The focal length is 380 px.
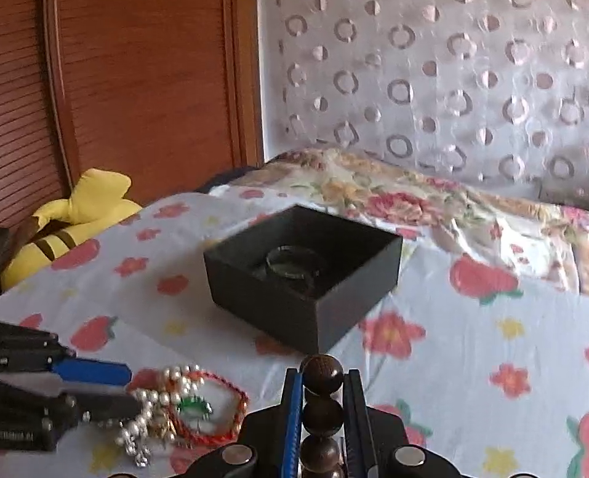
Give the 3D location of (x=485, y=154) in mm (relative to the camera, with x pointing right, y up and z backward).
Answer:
(1019, 490, -1844)

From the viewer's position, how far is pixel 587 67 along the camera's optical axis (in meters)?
1.325

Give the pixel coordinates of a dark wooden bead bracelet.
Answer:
(322,416)

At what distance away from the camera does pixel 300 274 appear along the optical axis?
359 mm

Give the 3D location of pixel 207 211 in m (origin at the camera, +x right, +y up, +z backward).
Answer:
(-0.125, 0.041, -0.540)

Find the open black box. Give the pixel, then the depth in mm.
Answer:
(304, 278), 354 mm

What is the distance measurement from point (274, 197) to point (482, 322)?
91.0 cm

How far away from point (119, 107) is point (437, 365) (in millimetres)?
1035

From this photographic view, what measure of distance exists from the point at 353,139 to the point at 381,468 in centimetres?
225.6

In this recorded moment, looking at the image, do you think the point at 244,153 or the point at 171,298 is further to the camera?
the point at 244,153

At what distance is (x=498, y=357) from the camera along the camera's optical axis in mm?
265

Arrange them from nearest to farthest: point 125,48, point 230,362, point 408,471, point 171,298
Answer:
1. point 408,471
2. point 230,362
3. point 171,298
4. point 125,48

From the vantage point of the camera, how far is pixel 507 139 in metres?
1.746

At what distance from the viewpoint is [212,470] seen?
0.068 metres

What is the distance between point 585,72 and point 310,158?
1475 millimetres

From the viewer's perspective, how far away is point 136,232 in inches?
19.73

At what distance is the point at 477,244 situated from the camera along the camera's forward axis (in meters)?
0.922

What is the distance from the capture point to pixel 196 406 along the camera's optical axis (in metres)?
0.240

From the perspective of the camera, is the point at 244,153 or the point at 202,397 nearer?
the point at 202,397
